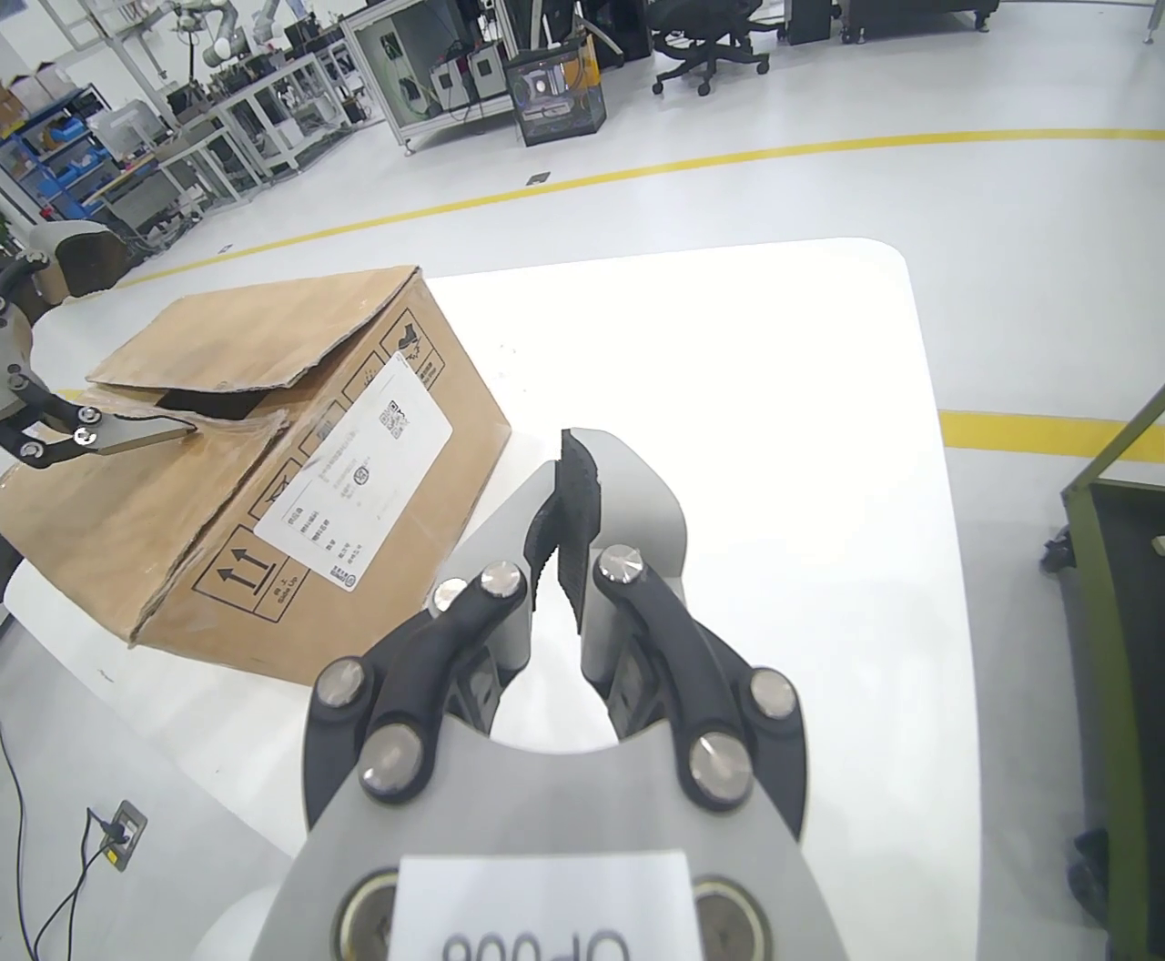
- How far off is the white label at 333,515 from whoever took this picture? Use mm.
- 243 mm
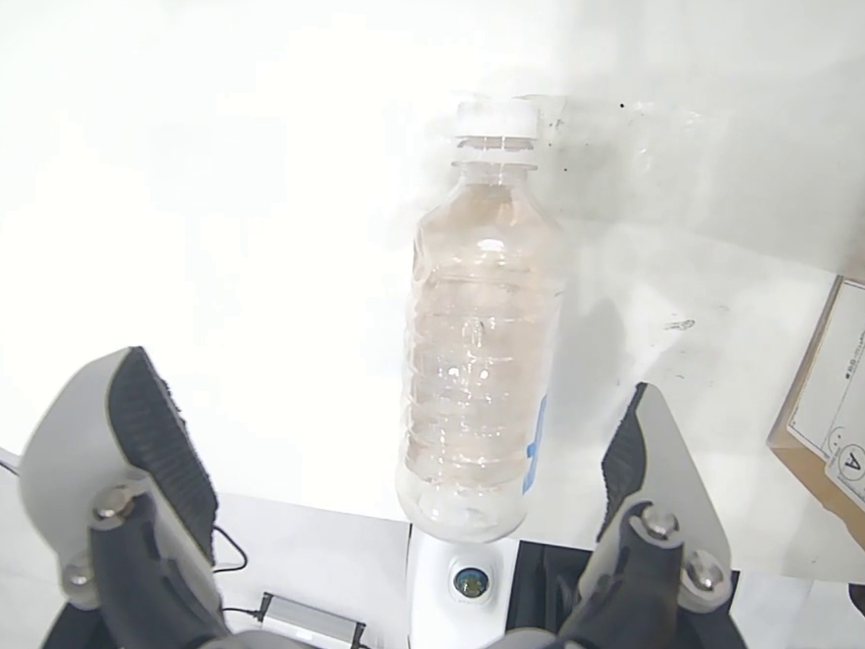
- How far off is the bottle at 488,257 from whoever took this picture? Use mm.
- 171 mm
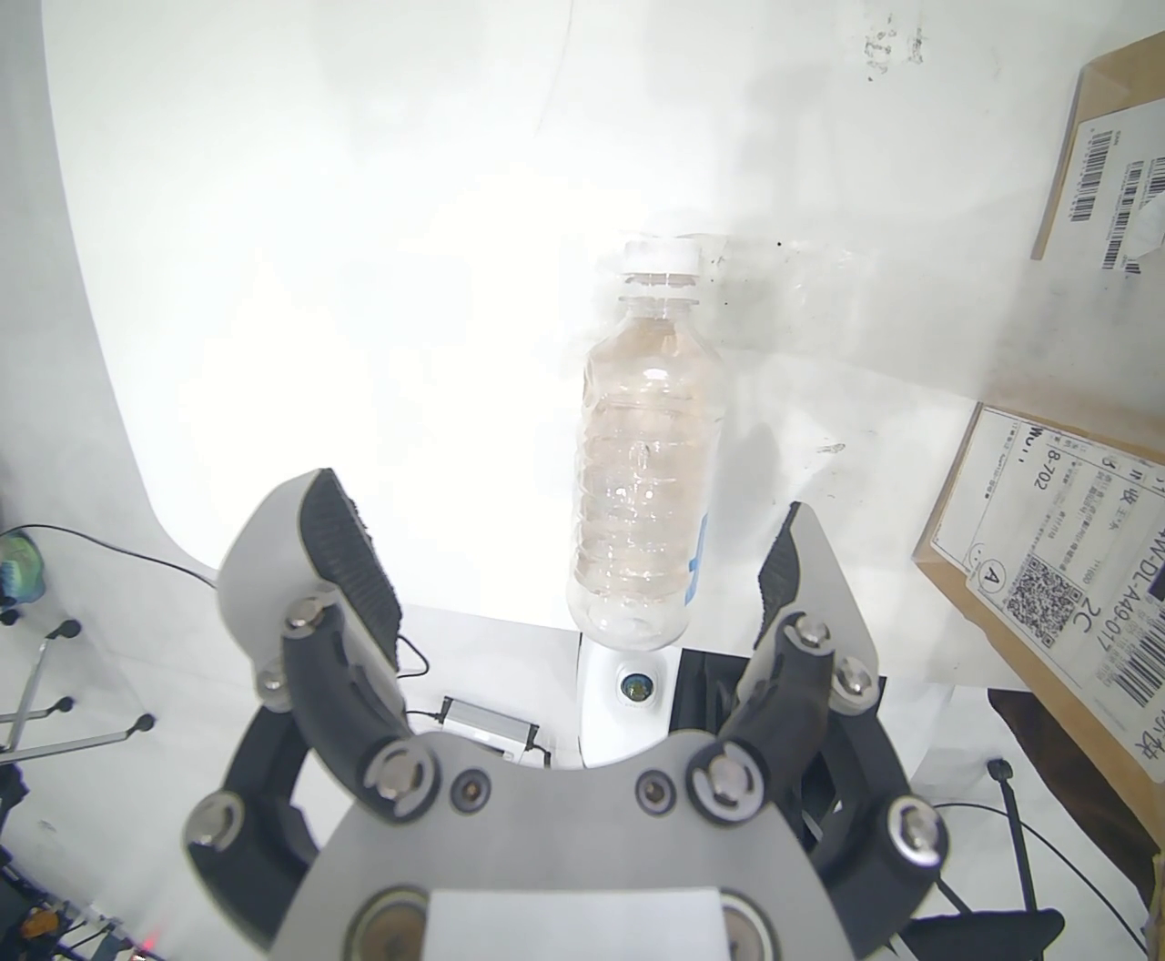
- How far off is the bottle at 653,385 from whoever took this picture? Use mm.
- 169 mm
